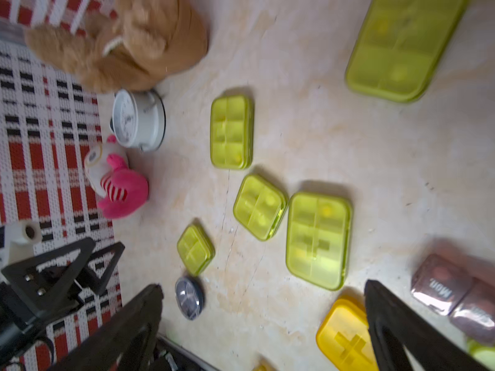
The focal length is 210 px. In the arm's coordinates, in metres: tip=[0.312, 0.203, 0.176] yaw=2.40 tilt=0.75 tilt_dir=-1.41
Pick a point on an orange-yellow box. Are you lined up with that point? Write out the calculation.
Orange-yellow box: pixel (344, 337)
Going straight down, the gripper lands at: (345, 232)
Error right in the image ≈ -0.001 m
Error up in the image ≈ -0.108 m
Image right, in the arm's axes = (cos(yaw), sin(yaw)) = (cos(2.40), sin(2.40)) = (-0.737, 0.675)
Image up, in the arm's axes = (-sin(yaw), cos(yaw)) = (-0.675, -0.737)
Move = error right × image right + error up × image up = -0.001 × (-0.737, 0.675) + (-0.108) × (-0.675, -0.737) = (0.074, 0.079) m
Goal = tip + move = (0.312, 0.203) + (0.074, 0.079) = (0.386, 0.282) m
Distance to move = √(0.074² + 0.079²) = 0.108 m
Lined up (within 0.02 m)? 0.108 ≥ 0.02, so no
